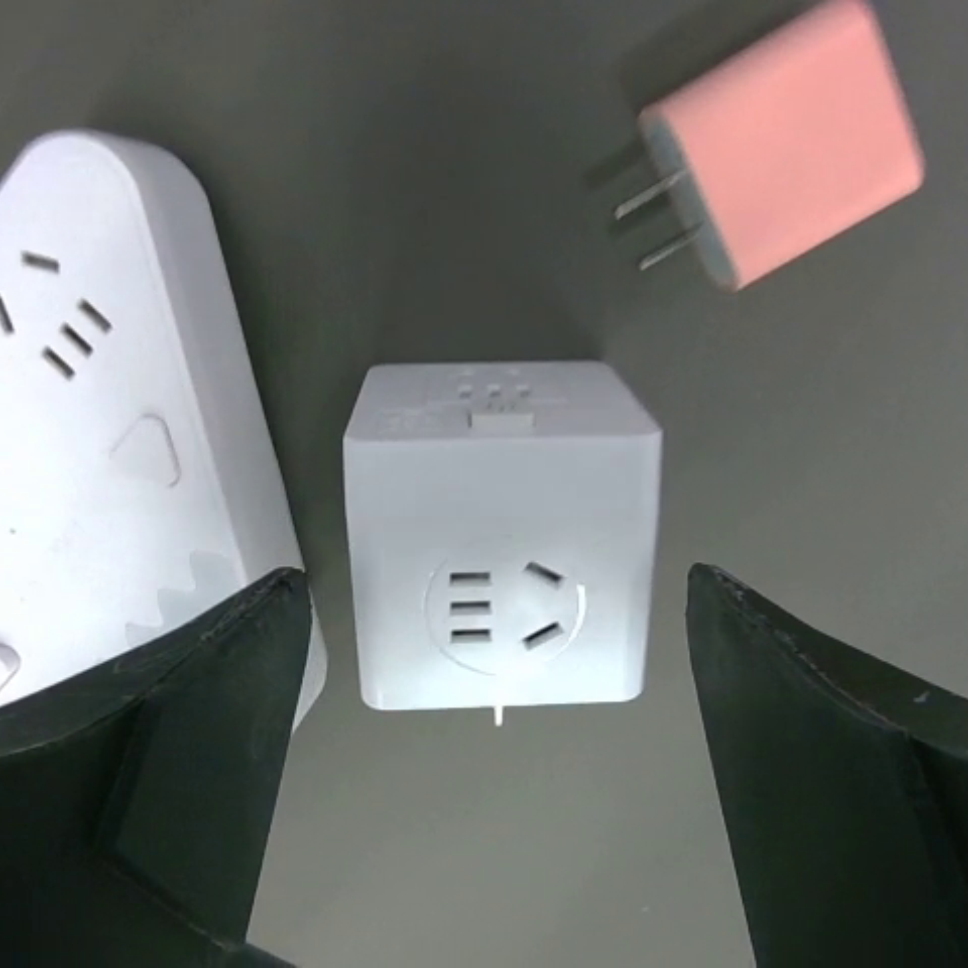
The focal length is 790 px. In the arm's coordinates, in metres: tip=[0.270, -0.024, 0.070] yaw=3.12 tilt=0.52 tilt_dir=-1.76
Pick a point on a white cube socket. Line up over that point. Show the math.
White cube socket: pixel (505, 478)
Going straight down, the gripper lands at: (495, 586)
Gap right in the image ≈ 0.002 m
Gap up in the image ≈ 0.022 m
Image right, in the arm's axes = (cos(yaw), sin(yaw)) = (cos(3.12), sin(3.12)) = (-1.000, 0.022)
Image up, in the arm's axes = (-sin(yaw), cos(yaw)) = (-0.022, -1.000)
Move = gap right × image right + gap up × image up = 0.002 × (-1.000, 0.022) + 0.022 × (-0.022, -1.000) = (-0.002, -0.022) m
New position = tip + move = (0.270, -0.024) + (-0.002, -0.022) = (0.268, -0.046) m
Length of the move = √((-0.002)² + (-0.022)²) = 0.022 m
Lined up before the move (within 0.02 m)? 0.022 ≥ 0.02, so no
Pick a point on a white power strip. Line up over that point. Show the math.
White power strip: pixel (61, 482)
Going straight down, the gripper lands at: (495, 586)
Gap right in the image ≈ -0.086 m
Gap up in the image ≈ 0.016 m
Image right, in the arm's axes = (cos(yaw), sin(yaw)) = (cos(3.12), sin(3.12)) = (-1.000, 0.022)
Image up, in the arm's axes = (-sin(yaw), cos(yaw)) = (-0.022, -1.000)
Move = gap right × image right + gap up × image up = -0.086 × (-1.000, 0.022) + 0.016 × (-0.022, -1.000) = (0.086, -0.018) m
New position = tip + move = (0.270, -0.024) + (0.086, -0.018) = (0.356, -0.042) m
Length of the move = √(0.086² + (-0.018)²) = 0.088 m
Lined up before the move (within 0.02 m)? 0.088 ≥ 0.02, so no
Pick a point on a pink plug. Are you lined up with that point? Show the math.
Pink plug: pixel (787, 146)
Going straight down, the gripper lands at: (495, 586)
Gap right in the image ≈ 0.060 m
Gap up in the image ≈ 0.078 m
Image right, in the arm's axes = (cos(yaw), sin(yaw)) = (cos(3.12), sin(3.12)) = (-1.000, 0.022)
Image up, in the arm's axes = (-sin(yaw), cos(yaw)) = (-0.022, -1.000)
Move = gap right × image right + gap up × image up = 0.060 × (-1.000, 0.022) + 0.078 × (-0.022, -1.000) = (-0.062, -0.077) m
New position = tip + move = (0.270, -0.024) + (-0.062, -0.077) = (0.208, -0.101) m
Length of the move = √((-0.062)² + (-0.077)²) = 0.099 m
Lined up (within 0.02 m)? 0.099 ≥ 0.02, so no
